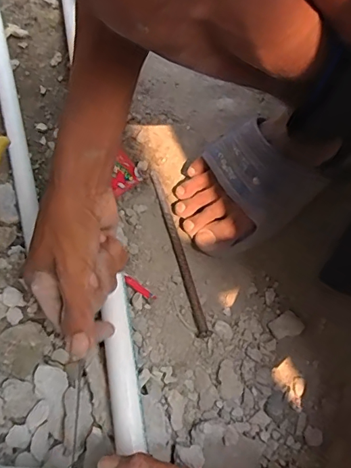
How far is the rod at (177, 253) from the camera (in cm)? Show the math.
Endpoints: (151, 171), (206, 337)
True span ~ 18.7 cm
Span in the image = sqrt((206 - 151)**2 + (337 - 171)**2) = 175 px
Focal length ~ 450 px
Depth = focal length * true span / span in the image = 450 * 18.7 / 175 = 48.1 cm
